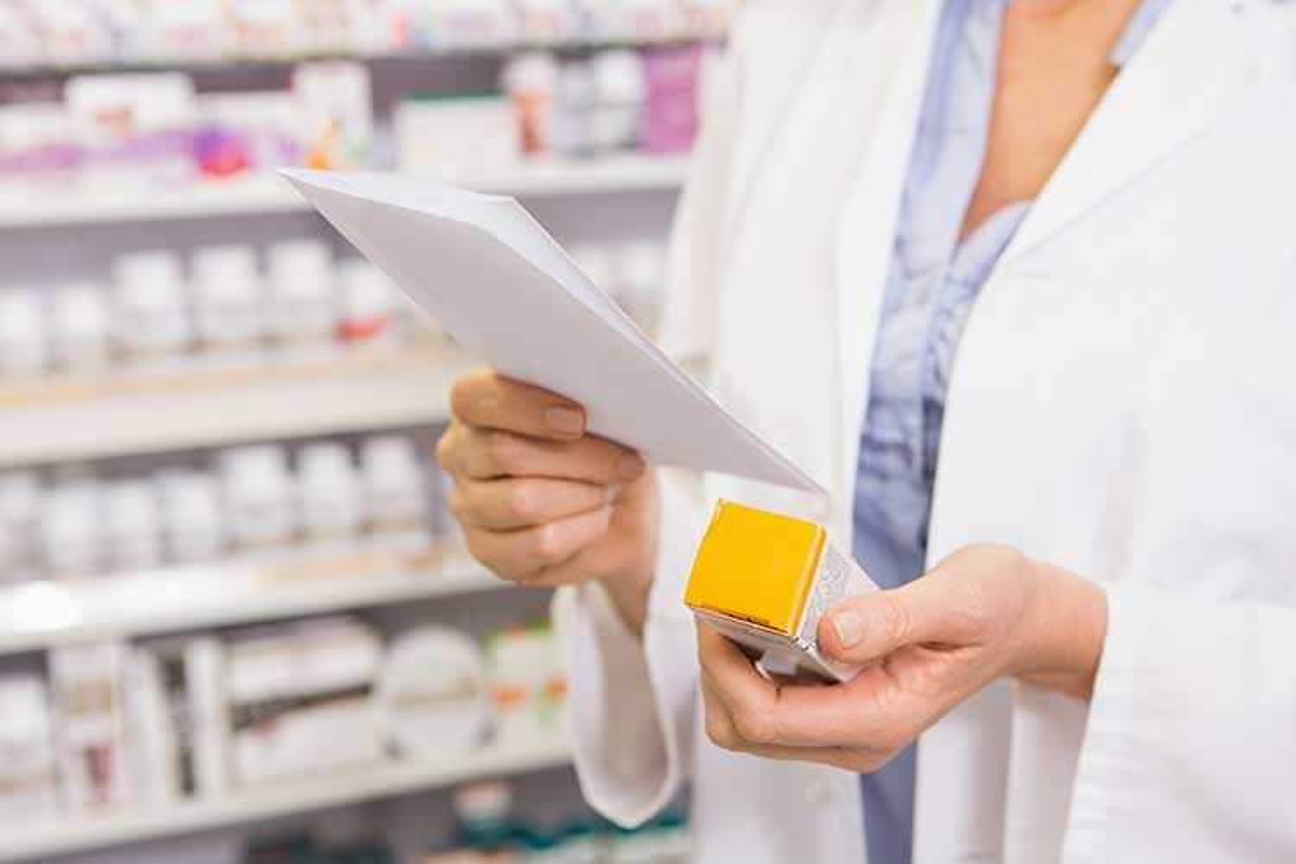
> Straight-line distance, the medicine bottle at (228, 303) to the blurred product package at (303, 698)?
Roughly 0.30 metres in a straight line.
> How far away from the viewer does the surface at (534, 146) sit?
1.57 metres, roughly.
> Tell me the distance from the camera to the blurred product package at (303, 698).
About 1.55 metres.
